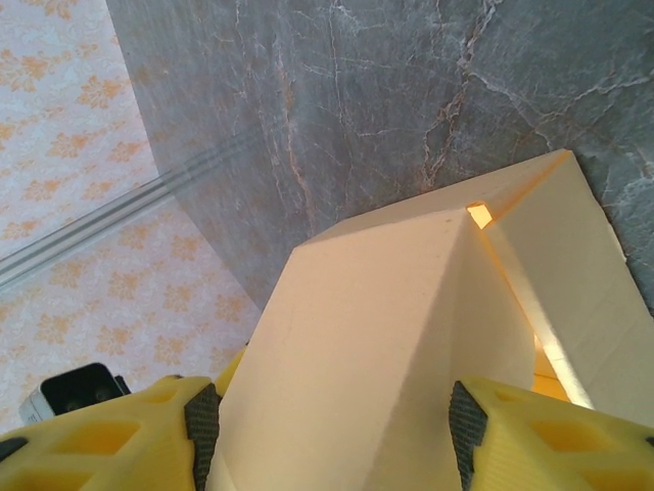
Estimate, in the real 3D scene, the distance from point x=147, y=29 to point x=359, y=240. Estimated: 0.311 metres.
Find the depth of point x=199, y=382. 0.085 metres.
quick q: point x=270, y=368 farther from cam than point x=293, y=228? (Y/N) N
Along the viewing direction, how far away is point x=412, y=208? Close to 0.145 metres.
